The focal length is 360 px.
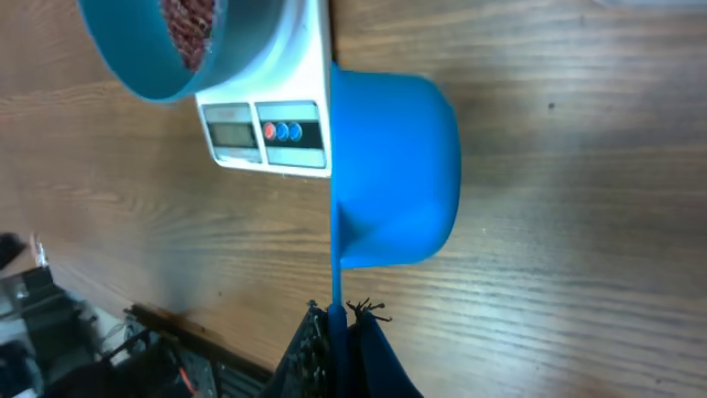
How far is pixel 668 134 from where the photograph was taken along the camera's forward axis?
0.183 m

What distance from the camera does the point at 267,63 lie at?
10.41 inches

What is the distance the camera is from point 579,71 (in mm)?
196

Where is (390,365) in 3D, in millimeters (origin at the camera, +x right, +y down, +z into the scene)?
(7, 30, 63)

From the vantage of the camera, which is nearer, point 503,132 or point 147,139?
point 503,132

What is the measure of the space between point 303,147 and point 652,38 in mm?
227

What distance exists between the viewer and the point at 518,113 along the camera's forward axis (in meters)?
0.218

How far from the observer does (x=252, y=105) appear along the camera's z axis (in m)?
0.308

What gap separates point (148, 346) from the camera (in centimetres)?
53.1

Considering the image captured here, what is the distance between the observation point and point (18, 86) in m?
0.639

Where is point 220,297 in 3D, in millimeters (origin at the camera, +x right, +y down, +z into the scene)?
(-168, 130, 463)

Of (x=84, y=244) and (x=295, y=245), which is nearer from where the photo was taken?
(x=295, y=245)

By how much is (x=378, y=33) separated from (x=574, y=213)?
17.5cm

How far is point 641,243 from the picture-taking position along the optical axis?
20.3 cm

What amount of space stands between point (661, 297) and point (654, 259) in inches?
0.94

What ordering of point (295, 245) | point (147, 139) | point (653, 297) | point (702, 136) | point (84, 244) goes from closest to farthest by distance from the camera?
point (702, 136)
point (653, 297)
point (295, 245)
point (147, 139)
point (84, 244)

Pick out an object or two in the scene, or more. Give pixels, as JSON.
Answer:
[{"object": "scoop", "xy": [398, 166]}]

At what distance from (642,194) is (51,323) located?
4382mm
